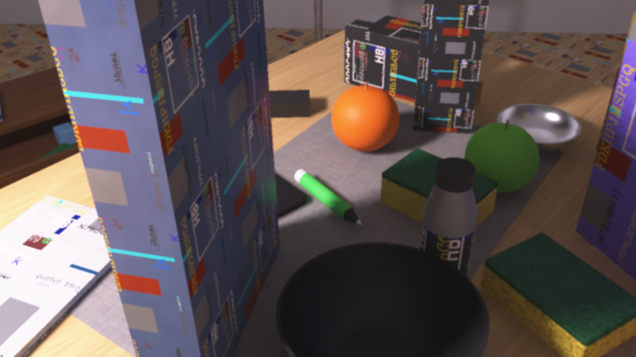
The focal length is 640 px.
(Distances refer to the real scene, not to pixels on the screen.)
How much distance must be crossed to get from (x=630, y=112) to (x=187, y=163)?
0.373 meters

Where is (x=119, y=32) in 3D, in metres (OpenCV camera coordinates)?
(-0.096, -0.070, 0.309)

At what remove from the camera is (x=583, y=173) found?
0.715 m

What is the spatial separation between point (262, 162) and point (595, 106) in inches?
20.47

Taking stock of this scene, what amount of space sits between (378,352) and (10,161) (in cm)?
147.2

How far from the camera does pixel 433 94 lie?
766mm

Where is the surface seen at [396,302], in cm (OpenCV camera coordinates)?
(6.6, 10.4, 53.6)

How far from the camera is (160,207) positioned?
0.368 meters

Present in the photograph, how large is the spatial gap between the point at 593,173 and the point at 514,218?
3.63 inches

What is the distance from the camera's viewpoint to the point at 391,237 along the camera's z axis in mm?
629

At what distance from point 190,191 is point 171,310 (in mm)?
87

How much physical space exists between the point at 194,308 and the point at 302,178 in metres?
0.295

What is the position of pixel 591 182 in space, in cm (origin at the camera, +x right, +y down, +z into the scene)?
(25.3, 0.4, 59.6)

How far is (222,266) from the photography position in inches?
18.13

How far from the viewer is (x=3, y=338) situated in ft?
1.704

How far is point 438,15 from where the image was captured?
2.332 ft

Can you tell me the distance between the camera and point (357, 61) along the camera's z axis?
0.881 m

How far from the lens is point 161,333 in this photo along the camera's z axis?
43.5 cm
